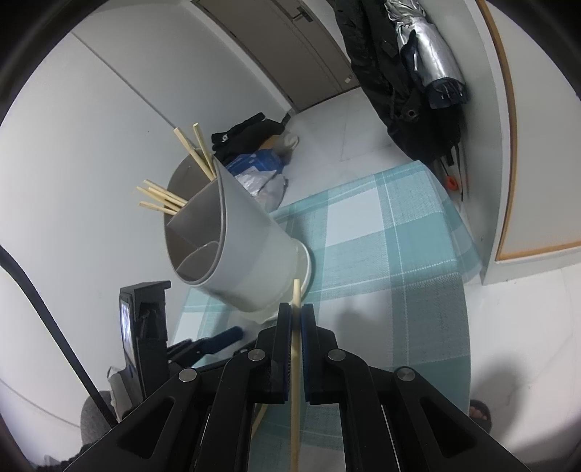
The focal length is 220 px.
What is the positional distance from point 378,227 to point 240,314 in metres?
0.205

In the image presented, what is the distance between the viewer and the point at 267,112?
6.379ft

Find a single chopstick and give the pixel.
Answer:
(295, 381)

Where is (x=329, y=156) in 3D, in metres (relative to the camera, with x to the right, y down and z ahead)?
(0.192, -0.574, 1.255)

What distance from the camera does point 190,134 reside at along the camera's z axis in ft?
3.945

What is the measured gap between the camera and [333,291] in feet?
0.735

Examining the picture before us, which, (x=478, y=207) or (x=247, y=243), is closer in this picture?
(x=247, y=243)

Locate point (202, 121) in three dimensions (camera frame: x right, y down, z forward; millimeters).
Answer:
(-671, -924, 1292)

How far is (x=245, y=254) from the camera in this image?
18.6cm

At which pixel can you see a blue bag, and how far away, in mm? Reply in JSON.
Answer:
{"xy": [254, 163], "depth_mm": 1297}

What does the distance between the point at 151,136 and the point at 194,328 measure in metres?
1.220

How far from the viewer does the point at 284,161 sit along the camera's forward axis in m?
1.566

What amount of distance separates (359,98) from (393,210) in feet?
6.302

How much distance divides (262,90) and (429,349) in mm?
2577

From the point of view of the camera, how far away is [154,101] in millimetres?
961

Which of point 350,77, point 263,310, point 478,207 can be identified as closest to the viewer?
point 263,310

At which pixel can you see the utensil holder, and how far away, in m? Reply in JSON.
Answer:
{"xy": [236, 254], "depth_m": 0.180}

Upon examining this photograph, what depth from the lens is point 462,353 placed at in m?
0.119

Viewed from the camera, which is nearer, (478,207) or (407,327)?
(407,327)

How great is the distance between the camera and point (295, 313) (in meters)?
0.119
